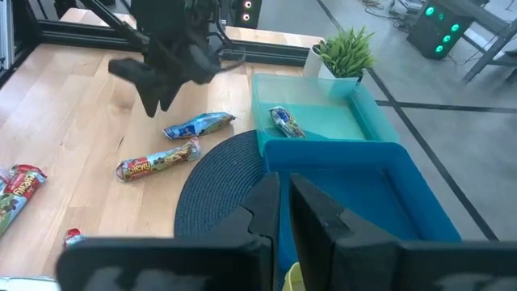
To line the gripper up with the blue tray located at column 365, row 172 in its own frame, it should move 20 centimetres to the right and 17 centimetres down.
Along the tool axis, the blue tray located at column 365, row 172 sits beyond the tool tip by 36 centimetres.
